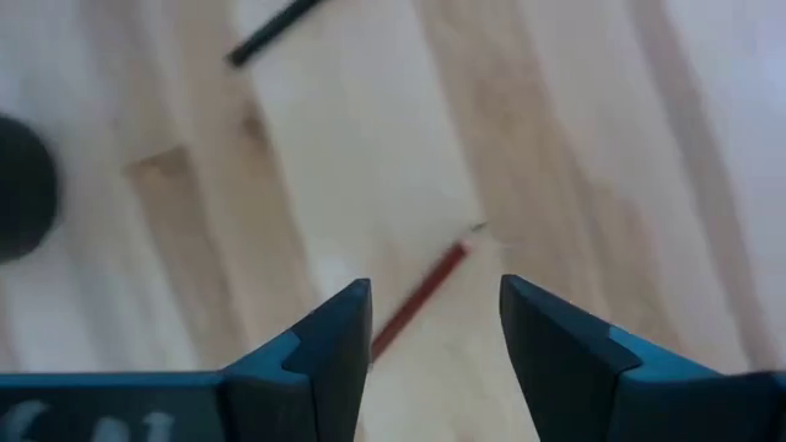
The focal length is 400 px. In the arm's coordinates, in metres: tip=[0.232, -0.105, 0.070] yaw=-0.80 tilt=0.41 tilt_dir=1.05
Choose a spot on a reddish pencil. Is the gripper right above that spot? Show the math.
Reddish pencil: at (423, 295)
Going straight down, the gripper lands at: (438, 271)
Offset right in the image ≈ -0.008 m
Offset up in the image ≈ -0.011 m
Image right, in the arm's axes = (cos(yaw), sin(yaw)) = (cos(-0.80), sin(-0.80)) = (0.697, -0.717)
Image up, in the arm's axes = (-sin(yaw), cos(yaw)) = (0.717, 0.697)
Move = offset right * image right + offset up * image up = -0.008 * (0.697, -0.717) + (-0.011) * (0.717, 0.697) = (-0.013, -0.002) m
Target = tip + move = (0.232, -0.105) + (-0.013, -0.002) = (0.219, -0.107) m
Length of the move = sqrt((-0.013)^2 + (-0.002)^2) = 0.013 m
Lined up (within 0.02 m)? 0.013 < 0.02, so yes
